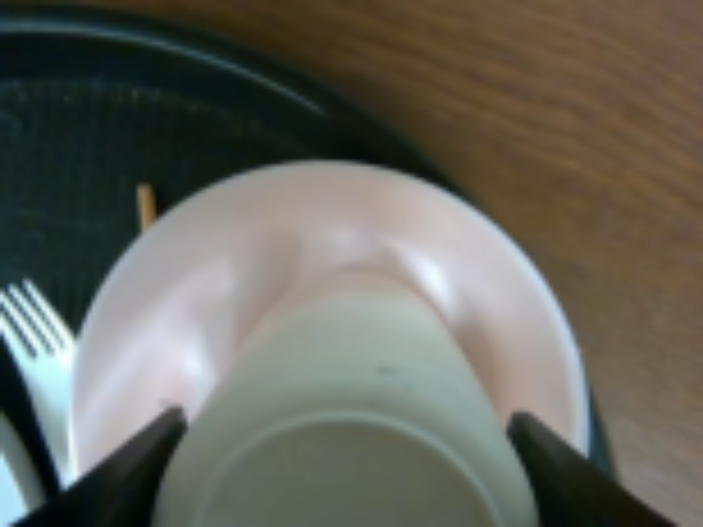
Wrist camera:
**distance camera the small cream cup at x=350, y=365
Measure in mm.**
73

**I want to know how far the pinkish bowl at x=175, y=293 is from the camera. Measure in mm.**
109

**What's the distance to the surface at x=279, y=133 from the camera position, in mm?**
154

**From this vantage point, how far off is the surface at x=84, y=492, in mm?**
61

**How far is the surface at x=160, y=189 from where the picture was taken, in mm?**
157

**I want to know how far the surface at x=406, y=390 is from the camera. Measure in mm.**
69

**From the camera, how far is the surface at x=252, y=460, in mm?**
64

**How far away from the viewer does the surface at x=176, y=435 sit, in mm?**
83

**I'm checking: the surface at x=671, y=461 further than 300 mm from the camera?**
no

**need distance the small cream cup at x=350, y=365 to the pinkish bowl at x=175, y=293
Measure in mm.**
56

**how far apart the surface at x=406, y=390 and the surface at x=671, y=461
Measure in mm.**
147

